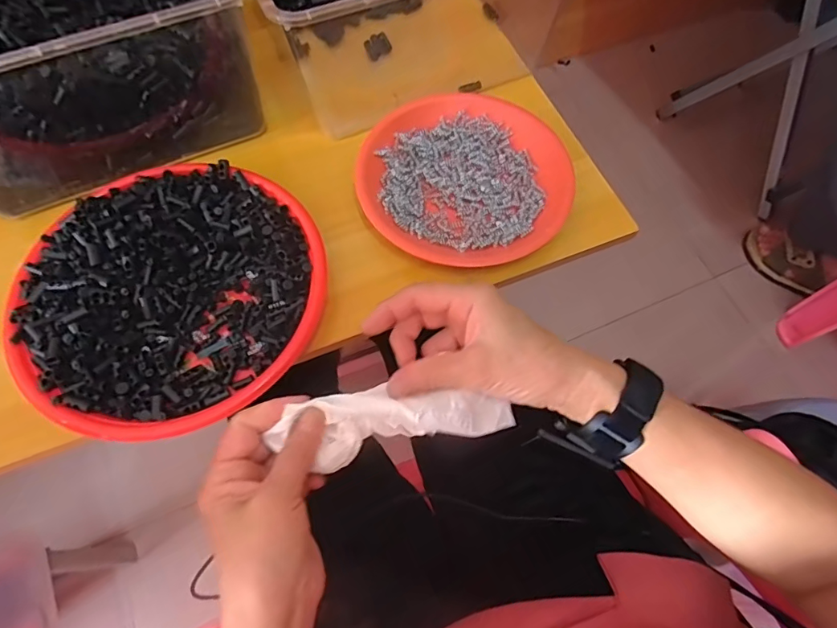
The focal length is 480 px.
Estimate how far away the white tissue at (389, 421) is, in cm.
30.3
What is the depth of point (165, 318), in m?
0.372
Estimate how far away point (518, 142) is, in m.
0.434
